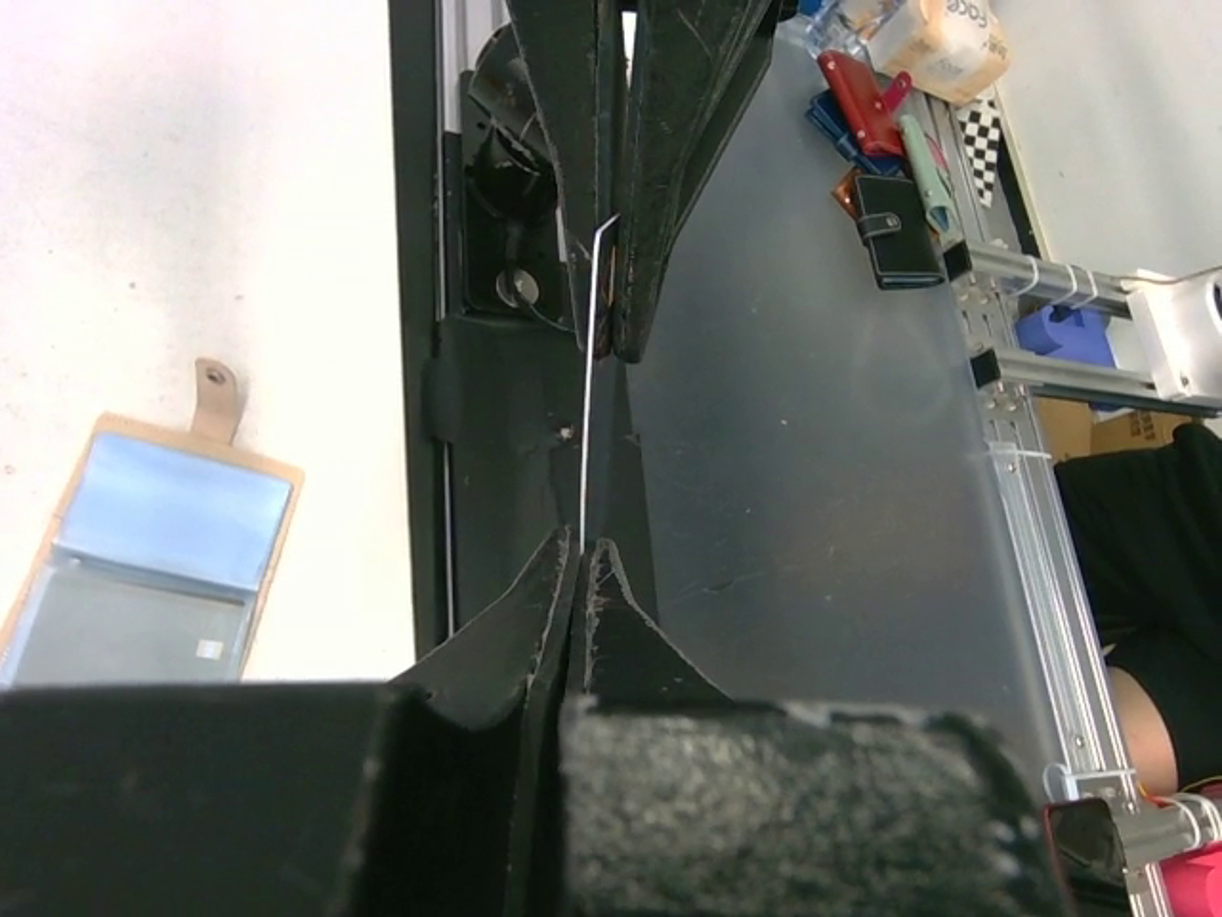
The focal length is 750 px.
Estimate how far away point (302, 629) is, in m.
0.398
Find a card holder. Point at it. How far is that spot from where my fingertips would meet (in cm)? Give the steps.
Where the fingertips would meet: pixel (581, 553), depth ≈ 14.9 cm
Card holder: pixel (905, 262), depth ≈ 67.7 cm
Ahead = object depth - fingertip depth = 67.7 - 14.9 = 52.8 cm
Right of the fingertips ≈ 27.6 cm
Down from the fingertips ≈ -20.2 cm
Distance = √(ahead² + right² + down²) = √(52.8² + 27.6² + (-20.2)²) = 62.9 cm
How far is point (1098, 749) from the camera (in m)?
0.634
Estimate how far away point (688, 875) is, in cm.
3.0
